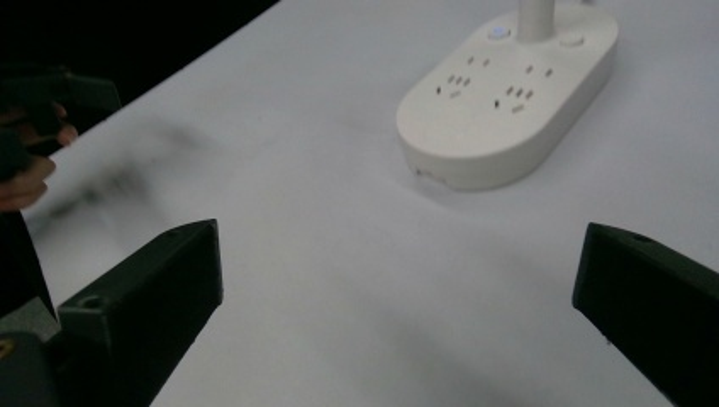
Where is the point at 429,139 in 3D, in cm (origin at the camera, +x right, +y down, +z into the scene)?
(4.3, -3.8, 22.3)

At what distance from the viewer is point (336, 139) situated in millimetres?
305

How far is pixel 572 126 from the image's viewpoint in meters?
0.232

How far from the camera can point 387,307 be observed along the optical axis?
19.4cm

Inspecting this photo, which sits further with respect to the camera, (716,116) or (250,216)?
(250,216)

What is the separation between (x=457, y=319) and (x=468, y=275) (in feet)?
0.081

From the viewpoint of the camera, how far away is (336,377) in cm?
18.0

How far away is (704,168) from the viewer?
18.7 cm

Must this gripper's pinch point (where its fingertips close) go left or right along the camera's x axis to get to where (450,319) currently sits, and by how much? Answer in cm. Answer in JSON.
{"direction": "right", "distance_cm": 3.6}

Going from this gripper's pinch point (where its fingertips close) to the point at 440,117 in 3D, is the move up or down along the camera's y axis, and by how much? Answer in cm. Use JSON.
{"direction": "up", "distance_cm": 6.1}

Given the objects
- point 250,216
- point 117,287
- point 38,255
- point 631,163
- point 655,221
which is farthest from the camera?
point 38,255

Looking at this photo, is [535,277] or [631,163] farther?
[631,163]

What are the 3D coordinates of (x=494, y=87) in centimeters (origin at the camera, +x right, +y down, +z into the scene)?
(8.7, -7.5, 23.6)

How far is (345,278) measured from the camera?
0.705 ft

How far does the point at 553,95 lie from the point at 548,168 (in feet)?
0.140

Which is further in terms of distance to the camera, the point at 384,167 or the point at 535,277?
the point at 384,167

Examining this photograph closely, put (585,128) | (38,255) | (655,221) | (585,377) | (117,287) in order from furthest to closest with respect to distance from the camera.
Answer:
(38,255) > (585,128) > (655,221) > (585,377) > (117,287)

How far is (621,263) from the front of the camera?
0.078m

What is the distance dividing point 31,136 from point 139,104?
8.63 inches

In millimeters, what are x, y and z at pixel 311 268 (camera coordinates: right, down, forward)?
(-29, 40, 228)

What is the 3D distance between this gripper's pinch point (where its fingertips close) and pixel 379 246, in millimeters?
111

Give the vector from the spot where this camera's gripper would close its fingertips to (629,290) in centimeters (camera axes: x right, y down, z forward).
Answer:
(4.8, 1.2, -3.5)

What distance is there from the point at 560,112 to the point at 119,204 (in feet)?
1.237

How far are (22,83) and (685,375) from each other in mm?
409

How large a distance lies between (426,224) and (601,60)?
148 mm

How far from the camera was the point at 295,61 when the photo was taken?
0.428m

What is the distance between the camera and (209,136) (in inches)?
14.93
